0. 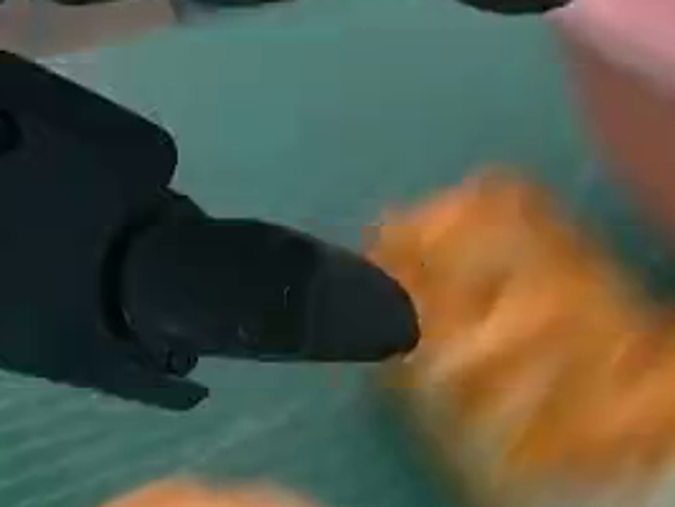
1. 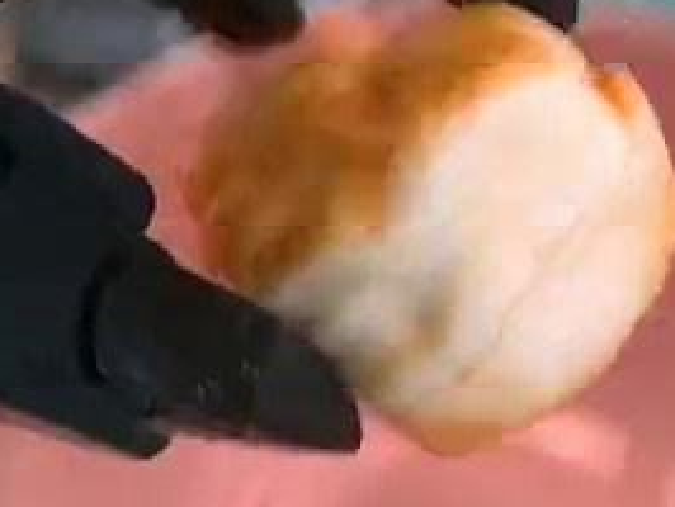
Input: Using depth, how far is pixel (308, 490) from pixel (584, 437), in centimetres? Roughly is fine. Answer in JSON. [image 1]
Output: {"value_cm": 7}
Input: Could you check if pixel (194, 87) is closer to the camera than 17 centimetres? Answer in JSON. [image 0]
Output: {"value": false}
